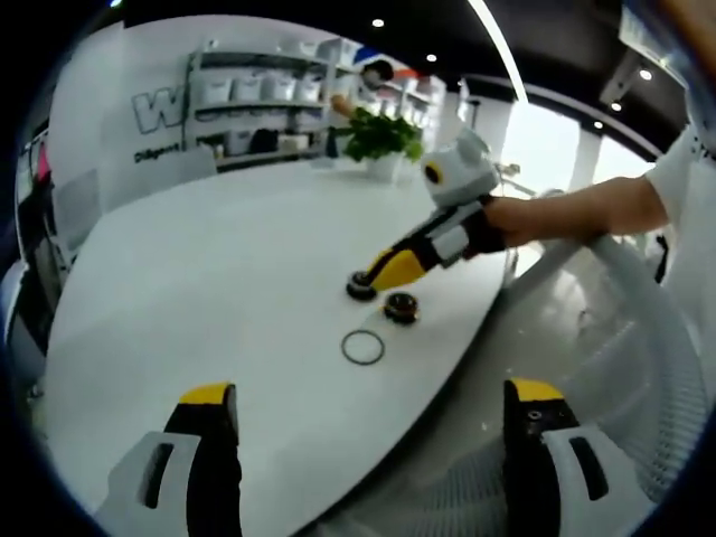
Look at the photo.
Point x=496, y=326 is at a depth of 29.6 centimeters.
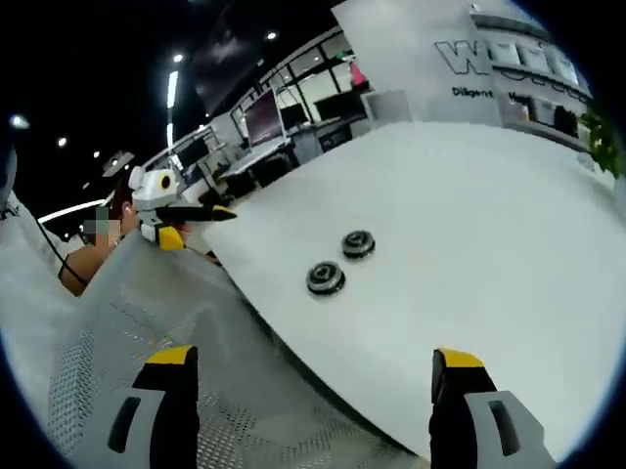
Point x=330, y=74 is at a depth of 253.0 centimeters.
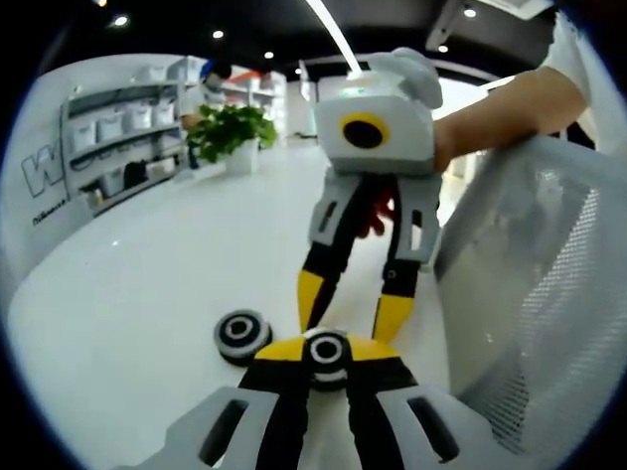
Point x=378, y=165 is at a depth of 13.0 centimeters.
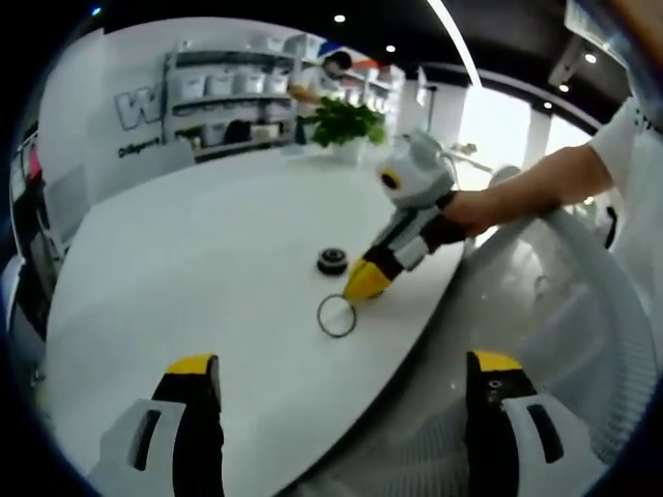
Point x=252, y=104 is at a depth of 222.9 centimeters.
